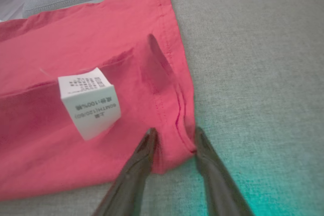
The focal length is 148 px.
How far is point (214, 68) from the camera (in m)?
0.121
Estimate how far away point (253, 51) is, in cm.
12.7
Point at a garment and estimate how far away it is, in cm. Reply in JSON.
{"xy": [172, 150], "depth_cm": 9.5}
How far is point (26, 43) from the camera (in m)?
0.180
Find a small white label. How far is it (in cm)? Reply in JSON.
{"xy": [89, 102], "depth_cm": 8.5}
